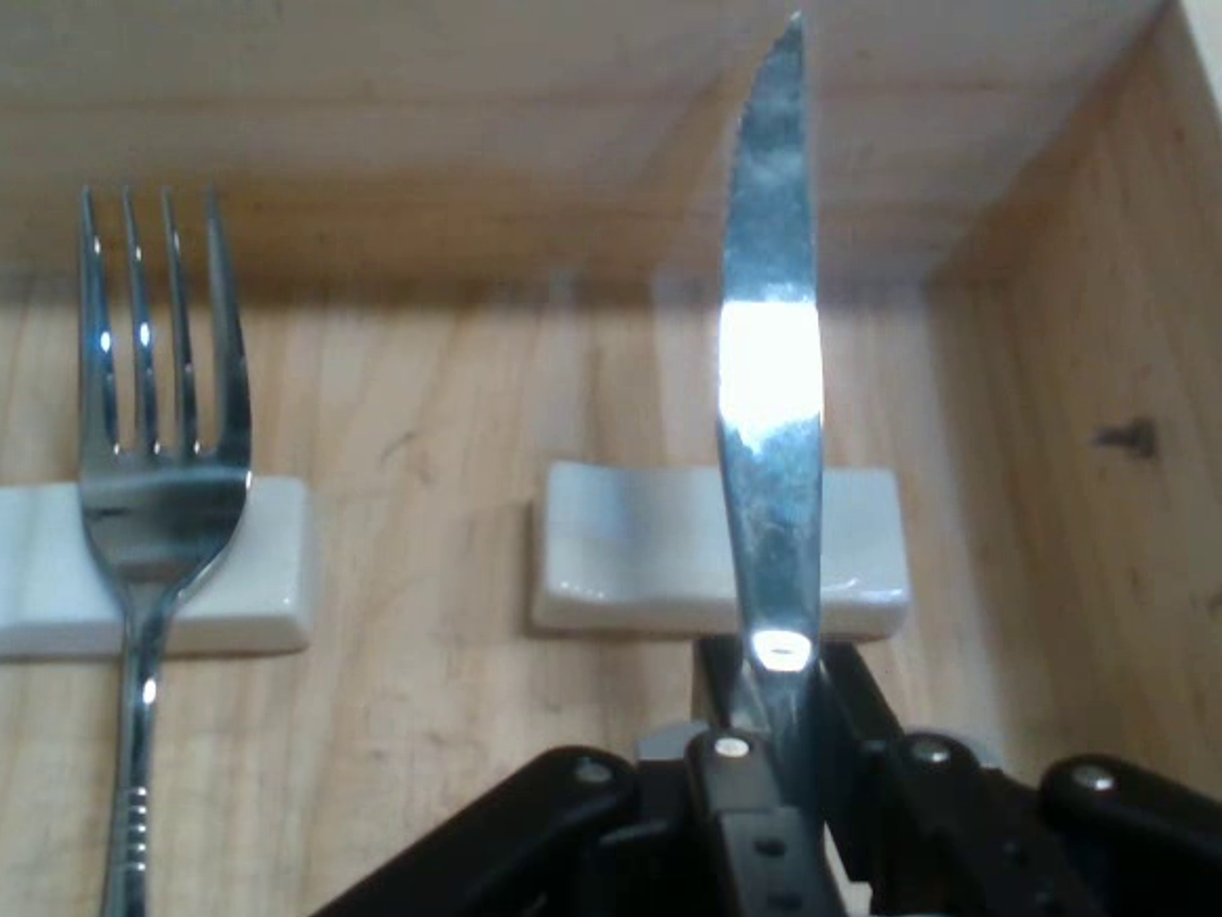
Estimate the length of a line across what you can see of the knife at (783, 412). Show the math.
Actual size ≈ 1.5 cm
Edges: (720, 412), (821, 412)
Apparent size = 821 - 720 = 101 px
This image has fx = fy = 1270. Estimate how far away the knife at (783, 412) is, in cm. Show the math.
Distance = focal length * actual size / apparent size = 1270 * 1.5 / 101 = 18.9 cm
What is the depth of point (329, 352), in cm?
29.3
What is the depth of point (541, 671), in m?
0.258
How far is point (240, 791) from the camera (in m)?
0.243
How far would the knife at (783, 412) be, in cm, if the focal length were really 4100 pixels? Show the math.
Distance = focal length * actual size / apparent size = 4100 * 1.5 / 101 = 60.9 cm
